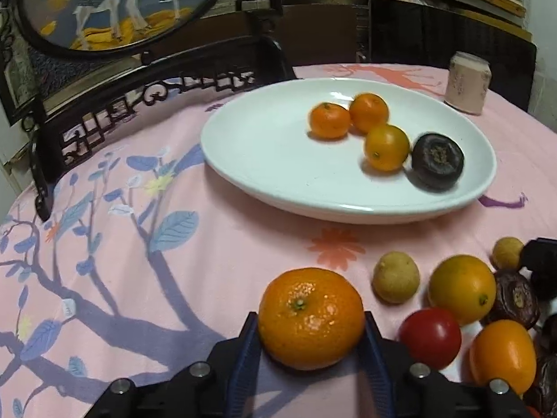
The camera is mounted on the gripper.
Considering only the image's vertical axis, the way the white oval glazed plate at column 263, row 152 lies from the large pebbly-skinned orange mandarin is up.
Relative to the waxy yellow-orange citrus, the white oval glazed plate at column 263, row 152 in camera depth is farther.
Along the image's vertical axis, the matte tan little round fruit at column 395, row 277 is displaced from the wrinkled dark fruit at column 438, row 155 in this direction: down.
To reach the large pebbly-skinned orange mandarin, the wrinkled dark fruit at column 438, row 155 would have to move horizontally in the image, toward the left.
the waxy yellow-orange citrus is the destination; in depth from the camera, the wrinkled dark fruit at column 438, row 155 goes closer
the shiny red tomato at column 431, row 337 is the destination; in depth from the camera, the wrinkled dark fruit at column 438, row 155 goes closer
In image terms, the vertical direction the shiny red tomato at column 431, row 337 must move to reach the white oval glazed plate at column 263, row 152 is up.
